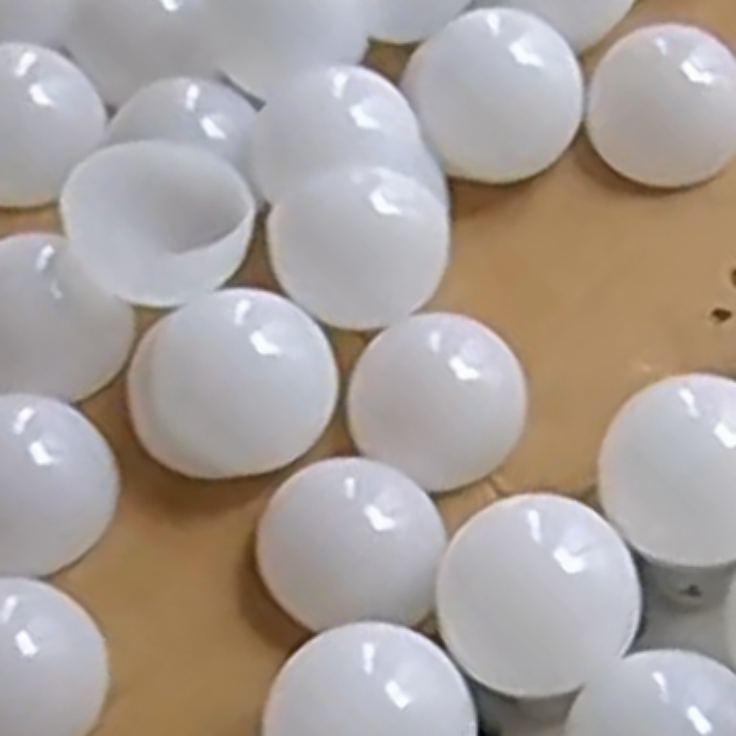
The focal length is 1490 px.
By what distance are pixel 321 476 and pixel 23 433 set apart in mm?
107

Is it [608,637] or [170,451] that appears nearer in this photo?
[608,637]

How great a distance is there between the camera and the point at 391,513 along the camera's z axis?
525 mm

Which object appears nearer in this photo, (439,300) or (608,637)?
(608,637)

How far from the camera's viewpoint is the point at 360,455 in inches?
21.63

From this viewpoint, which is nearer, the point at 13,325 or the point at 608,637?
the point at 608,637

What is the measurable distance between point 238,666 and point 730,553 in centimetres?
17.5

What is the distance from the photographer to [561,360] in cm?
57.2

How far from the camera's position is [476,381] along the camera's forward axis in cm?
54.5

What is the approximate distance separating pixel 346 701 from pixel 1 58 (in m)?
0.314

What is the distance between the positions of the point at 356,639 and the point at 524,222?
0.206m

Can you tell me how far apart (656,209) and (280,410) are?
0.178 metres

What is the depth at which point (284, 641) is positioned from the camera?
52.4 centimetres

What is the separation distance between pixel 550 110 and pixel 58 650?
0.276 metres

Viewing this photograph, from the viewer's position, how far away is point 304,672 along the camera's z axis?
0.469 metres

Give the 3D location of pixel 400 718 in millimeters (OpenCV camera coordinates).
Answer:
(10, 108, 452)

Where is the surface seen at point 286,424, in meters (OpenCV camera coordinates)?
(-0.029, 0.021, 0.537)

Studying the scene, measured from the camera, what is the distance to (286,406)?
53.7 centimetres

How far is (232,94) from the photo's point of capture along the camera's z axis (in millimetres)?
613

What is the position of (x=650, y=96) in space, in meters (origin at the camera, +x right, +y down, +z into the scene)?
(0.115, -0.110, 0.608)

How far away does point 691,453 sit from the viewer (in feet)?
1.604
